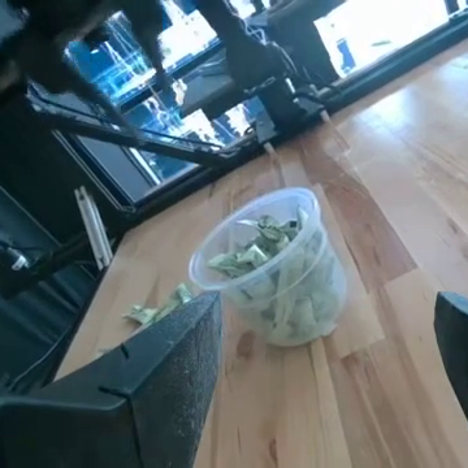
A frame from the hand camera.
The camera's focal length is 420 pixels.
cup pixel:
(276,265)
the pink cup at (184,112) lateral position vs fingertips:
Pink cup not found
